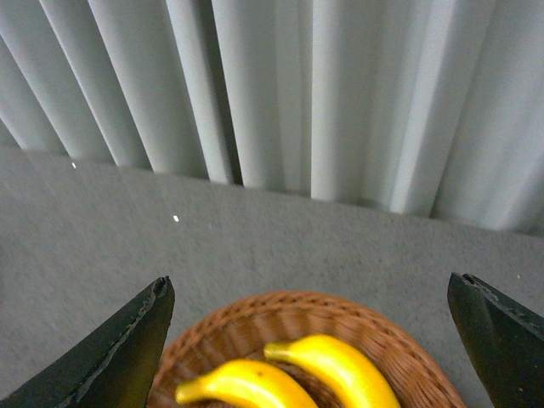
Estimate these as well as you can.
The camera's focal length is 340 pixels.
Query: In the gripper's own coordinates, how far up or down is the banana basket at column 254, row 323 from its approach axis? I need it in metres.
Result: Down: 0.177 metres.
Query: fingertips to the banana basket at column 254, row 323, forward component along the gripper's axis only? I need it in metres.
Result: About 0.139 metres.
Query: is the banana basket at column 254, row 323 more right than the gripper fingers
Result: No.
